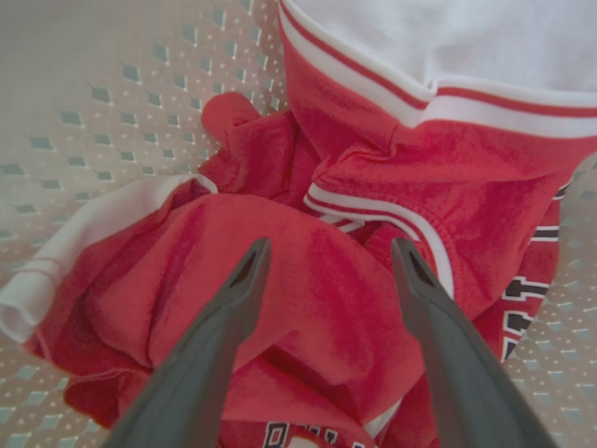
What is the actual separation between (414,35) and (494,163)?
5.9 cm

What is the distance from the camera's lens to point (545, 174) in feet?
0.369

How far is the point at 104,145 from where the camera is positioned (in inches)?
5.40

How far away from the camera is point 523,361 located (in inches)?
5.36

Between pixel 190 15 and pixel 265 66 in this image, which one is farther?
pixel 265 66

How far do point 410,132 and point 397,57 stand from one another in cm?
2.9

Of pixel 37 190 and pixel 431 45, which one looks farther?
pixel 37 190

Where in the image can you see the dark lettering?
(522, 292)

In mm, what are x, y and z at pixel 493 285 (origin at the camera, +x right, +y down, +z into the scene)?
(94, 30, 134)

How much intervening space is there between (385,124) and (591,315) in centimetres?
13.3

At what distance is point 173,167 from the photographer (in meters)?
0.179

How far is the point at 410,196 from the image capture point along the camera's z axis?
137mm

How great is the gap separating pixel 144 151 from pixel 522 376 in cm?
21.6

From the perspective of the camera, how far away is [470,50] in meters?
0.102

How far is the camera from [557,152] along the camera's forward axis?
0.102m

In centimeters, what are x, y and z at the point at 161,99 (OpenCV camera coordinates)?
(-6.0, -5.5, 14.1)

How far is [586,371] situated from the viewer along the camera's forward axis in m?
0.111

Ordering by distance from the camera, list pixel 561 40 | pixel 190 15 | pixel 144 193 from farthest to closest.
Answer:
pixel 144 193, pixel 190 15, pixel 561 40
